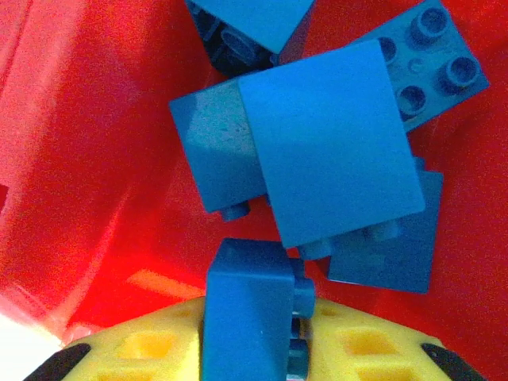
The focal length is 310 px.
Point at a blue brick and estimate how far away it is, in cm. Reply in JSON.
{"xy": [334, 154], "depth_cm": 6.6}
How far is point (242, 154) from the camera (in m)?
0.097
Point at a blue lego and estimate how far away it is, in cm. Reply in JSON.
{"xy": [259, 293], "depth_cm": 6.8}
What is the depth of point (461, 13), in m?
0.119
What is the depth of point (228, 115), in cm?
9.7
